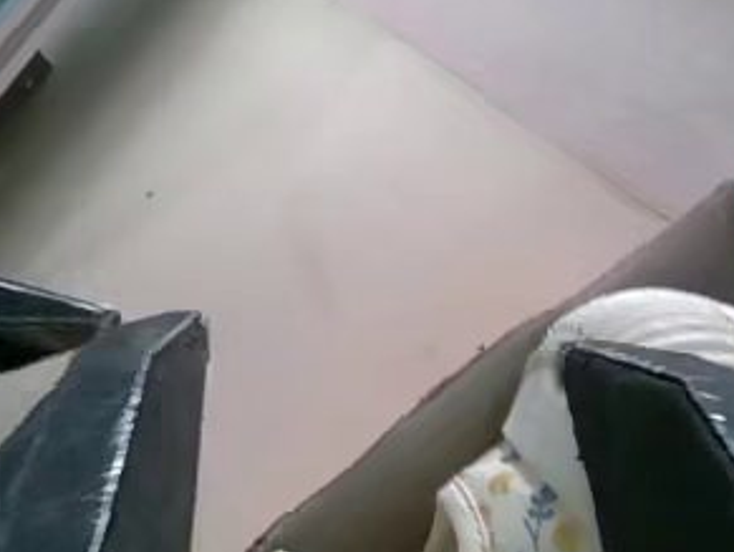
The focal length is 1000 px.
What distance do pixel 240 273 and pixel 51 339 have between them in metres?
0.192

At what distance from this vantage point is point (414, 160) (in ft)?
1.063

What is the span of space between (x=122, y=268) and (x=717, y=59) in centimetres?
20.4

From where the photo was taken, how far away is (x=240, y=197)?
0.344 metres

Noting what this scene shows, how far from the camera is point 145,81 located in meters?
0.397

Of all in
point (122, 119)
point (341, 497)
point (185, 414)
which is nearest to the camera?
point (185, 414)

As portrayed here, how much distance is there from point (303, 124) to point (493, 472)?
19.8 centimetres

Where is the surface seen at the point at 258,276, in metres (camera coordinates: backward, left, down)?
(-0.323, 0.035, 0.000)

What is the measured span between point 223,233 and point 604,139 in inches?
5.02

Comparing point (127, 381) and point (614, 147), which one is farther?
point (614, 147)

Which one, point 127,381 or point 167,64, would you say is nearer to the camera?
point 127,381

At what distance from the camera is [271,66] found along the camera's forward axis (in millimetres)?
373

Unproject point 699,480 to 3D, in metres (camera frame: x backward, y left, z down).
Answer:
(-0.076, -0.025, 0.015)

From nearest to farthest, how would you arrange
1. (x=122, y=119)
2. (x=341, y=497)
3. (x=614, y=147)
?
(x=341, y=497), (x=614, y=147), (x=122, y=119)

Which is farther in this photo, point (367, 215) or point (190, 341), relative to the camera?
point (367, 215)

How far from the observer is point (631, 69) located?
30.8 cm

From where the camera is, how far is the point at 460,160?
0.317m

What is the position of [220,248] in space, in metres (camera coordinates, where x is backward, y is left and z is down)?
(-0.336, 0.049, -0.010)

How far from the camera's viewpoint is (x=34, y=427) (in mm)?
74

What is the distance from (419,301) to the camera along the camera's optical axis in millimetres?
294

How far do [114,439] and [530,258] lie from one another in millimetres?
227

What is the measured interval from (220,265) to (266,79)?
8.1cm

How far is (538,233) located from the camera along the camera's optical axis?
29.1cm
